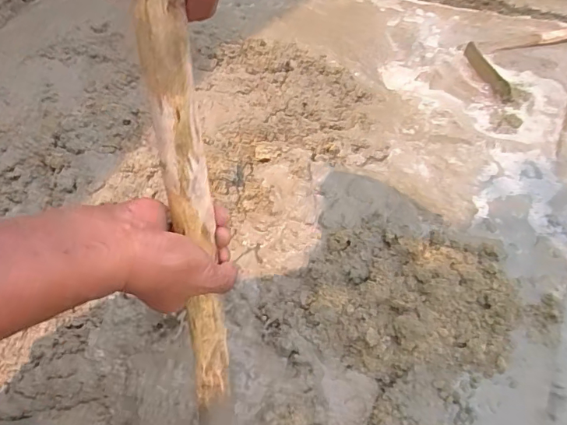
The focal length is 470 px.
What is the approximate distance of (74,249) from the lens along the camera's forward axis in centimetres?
30.5

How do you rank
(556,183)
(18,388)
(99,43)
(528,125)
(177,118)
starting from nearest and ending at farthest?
(177,118)
(18,388)
(556,183)
(528,125)
(99,43)

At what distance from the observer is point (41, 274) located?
0.289 meters

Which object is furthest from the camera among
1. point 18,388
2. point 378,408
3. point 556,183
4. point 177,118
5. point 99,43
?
point 99,43

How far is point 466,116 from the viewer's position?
1.153 metres

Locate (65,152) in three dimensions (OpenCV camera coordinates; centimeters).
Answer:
(-51.2, -14.0, 110.9)

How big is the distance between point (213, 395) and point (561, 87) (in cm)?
118.1

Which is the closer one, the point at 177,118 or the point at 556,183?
the point at 177,118

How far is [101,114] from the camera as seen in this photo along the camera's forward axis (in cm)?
112.0

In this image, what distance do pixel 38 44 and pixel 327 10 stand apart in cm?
87.1

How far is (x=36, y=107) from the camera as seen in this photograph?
1.232 meters

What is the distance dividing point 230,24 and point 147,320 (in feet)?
2.875

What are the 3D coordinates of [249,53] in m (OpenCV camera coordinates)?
(-0.088, -0.413, 1.223)

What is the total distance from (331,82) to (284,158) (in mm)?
307

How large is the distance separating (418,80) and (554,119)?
1.108ft

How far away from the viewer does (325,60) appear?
1243 millimetres

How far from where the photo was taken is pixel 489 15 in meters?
1.399

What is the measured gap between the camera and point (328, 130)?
41.70 inches

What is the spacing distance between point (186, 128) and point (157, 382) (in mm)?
473

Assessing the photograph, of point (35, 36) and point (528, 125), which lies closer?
point (528, 125)

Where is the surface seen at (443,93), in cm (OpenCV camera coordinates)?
(41.2, -30.8, 121.3)

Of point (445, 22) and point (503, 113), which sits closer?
point (503, 113)

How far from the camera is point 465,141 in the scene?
3.594ft
